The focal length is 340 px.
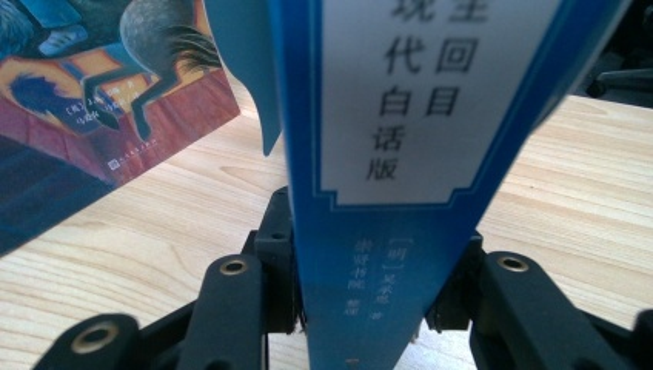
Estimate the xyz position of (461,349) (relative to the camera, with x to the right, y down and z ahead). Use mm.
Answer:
(60, 73, 148)

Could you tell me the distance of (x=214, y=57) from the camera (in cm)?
23.1

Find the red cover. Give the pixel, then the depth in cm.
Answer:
(99,99), 18.1 cm

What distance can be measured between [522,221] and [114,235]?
23.2 centimetres

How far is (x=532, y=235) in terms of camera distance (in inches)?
7.51

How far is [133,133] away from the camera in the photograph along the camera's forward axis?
20.1cm

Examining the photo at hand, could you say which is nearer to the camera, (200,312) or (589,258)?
(200,312)

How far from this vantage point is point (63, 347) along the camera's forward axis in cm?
5.1

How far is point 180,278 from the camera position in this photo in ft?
0.55

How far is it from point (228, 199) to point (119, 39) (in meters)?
0.10

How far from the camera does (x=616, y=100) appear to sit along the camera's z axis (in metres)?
1.46

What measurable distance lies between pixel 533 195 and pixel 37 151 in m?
0.28

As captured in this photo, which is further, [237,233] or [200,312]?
[237,233]

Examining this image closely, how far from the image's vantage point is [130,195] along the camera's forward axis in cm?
20.1

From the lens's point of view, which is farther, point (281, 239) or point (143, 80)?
point (143, 80)

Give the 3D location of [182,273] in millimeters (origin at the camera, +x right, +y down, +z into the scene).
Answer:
(-72, 45, 168)

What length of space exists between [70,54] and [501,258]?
0.20 m

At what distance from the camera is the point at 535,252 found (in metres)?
0.18
